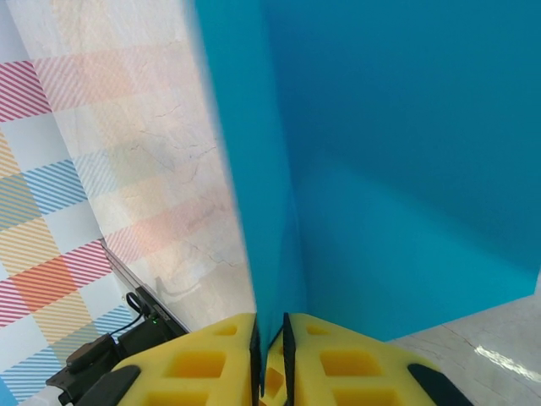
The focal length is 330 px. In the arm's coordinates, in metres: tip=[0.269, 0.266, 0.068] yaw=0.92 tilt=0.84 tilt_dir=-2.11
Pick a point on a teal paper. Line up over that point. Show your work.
Teal paper: pixel (380, 120)
Spot straight below the gripper: (384, 243)
Offset right in the image: about -0.009 m
Offset up in the image: about 0.045 m
Image right, in the arm's axes = (cos(yaw), sin(yaw)) = (cos(0.92), sin(0.92)) = (0.606, 0.796)
Image up, in the arm's axes = (-sin(yaw), cos(yaw)) = (-0.796, 0.606)
Move = offset right * image right + offset up * image up = -0.009 * (0.606, 0.796) + 0.045 * (-0.796, 0.606) = (-0.041, 0.020) m
Target = tip + move = (0.269, 0.266) + (-0.041, 0.020) = (0.228, 0.286) m
Length of the move = sqrt((-0.041)^2 + 0.020^2) = 0.046 m
Lined up already (within 0.02 m)? 0.046 >= 0.02, so no
